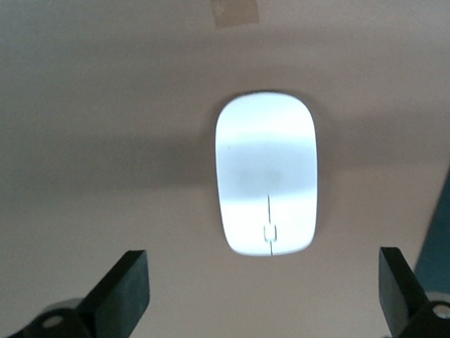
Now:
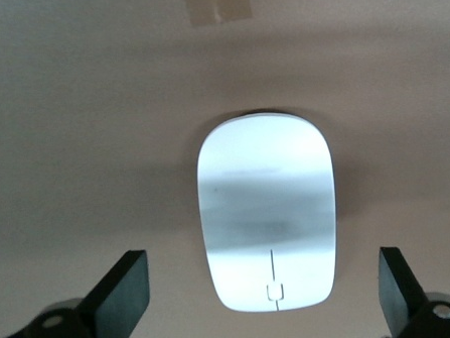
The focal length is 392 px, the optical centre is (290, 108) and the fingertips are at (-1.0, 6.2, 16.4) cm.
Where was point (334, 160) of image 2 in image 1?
[317, 131]
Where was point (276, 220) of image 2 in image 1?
[273, 170]
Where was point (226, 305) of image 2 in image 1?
[231, 246]
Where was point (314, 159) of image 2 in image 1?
[302, 129]
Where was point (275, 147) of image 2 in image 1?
[273, 118]
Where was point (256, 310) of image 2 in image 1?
[254, 253]
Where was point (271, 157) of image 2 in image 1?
[270, 126]
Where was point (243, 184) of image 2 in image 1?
[249, 144]
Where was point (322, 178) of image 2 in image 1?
[308, 144]
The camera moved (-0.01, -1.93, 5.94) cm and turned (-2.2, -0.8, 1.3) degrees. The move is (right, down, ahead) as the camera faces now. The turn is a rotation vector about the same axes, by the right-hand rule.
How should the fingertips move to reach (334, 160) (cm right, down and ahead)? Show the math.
Same point in image 1: (317, 131)
Lens distortion: small
Without the rotation = (317, 131) rotated by (2.2, 0.8, -1.3) degrees = (323, 115)
Parallax in y = 115 − 160 = -45 px
Pixels from centre = 115 − 108 = 7 px
Depth = (focal length × move down − pixels from centre × move ahead) / parallax = (392 × (-1.93) − 7 × 5.94) / (-45) = (-756.56 − 41.58) / (-45) = -798.14 / (-45) = 17.7 cm
Right of the camera = (x − centre x) × depth / focal length = (334 − 290) × 17.7 / 392 = 2.0 cm
Down from the camera = (y − centre y) × depth / focal length = (160 − 108) × 17.7 / 392 = 2.3 cm
From the fingertips = (right, down, depth) − fingertips = (2.0, 2.3, 17.7) − (-1.0, 6.2, 16.4) = (3.0, -3.9, 1.3) cm
Is that point where the fingertips would close? no
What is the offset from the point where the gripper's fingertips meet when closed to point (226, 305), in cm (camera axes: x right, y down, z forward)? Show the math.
Same point in image 1: (231, 246)
Lens distortion: small
Without the rotation = (231, 246) rotated by (2.2, 0.8, -1.3) degrees = (240, 230)
Parallax in y = 230 − 305 = -75 px
Pixels from centre = 230 − 108 = 122 px
Depth = (focal length × move down − pixels from centre × move ahead) / parallax = (392 × (-1.93) − 122 × 5.94) / (-75) = (-756.56 − 724.68) / (-75) = -1481.24 / (-75) = 19.7 cm
Right of the camera = (x − centre x) × depth / focal length = (226 − 290) × 19.7 / 392 = -3.2 cm
Down from the camera = (y − centre y) × depth / focal length = (305 − 108) × 19.7 / 392 = 9.9 cm
From the fingertips = (right, down, depth) − fingertips = (-3.2, 9.9, 19.7) − (-1.0, 6.2, 16.4) = (-2.2, 3.7, 3.3) cm
Is that point where the fingertips would close? no
